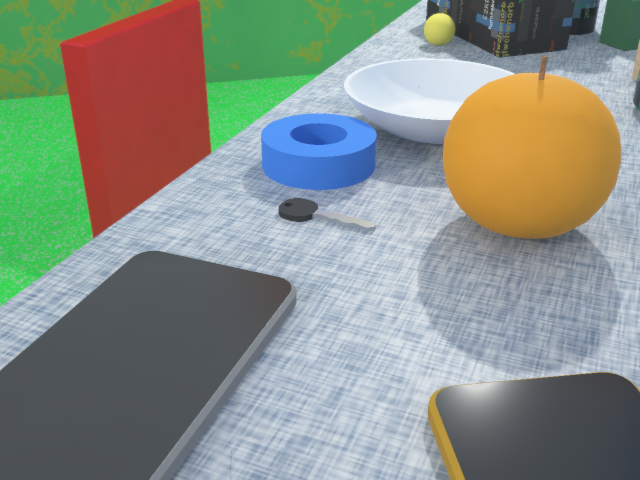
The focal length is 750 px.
Operator: I'm trying to figure out if the ball located at (x=439, y=29) or the bowl located at (x=417, y=94) is closer to the camera. Which?
Robot: The bowl
Operator: Checking: how far is point (x=179, y=441) from my camera right now?
Robot: 9.0 in
Operator: How far from the camera would you say point (x=255, y=305) is?
Robot: 11.4 in
Operator: The key located at (x=312, y=211) is how far from the camera?
Robot: 14.5 in
Operator: What's the camera's distance to point (x=135, y=313)?
Robot: 11.2 in
Operator: Guess how far point (x=601, y=125) is from the lens.
Robot: 12.4 in
Operator: Find the distance between point (x=607, y=442) and the camera.
Robot: 9.0 in
